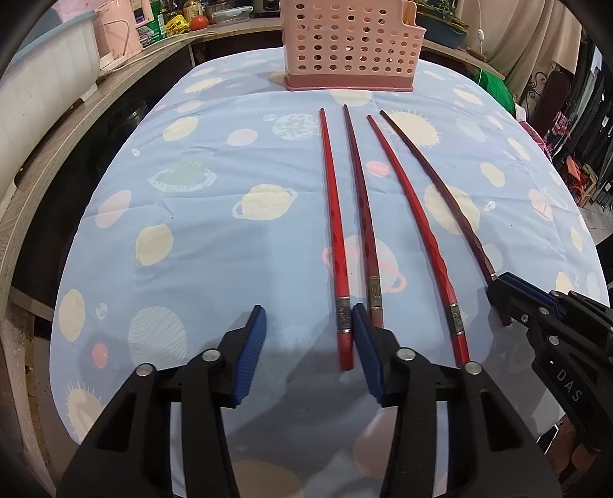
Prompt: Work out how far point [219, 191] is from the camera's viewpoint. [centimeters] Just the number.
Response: 16.8

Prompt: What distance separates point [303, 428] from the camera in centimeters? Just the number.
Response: 9.6

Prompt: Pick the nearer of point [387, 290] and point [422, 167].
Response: point [387, 290]

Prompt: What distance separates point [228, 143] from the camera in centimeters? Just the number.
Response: 19.7

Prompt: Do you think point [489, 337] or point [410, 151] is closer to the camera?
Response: point [489, 337]

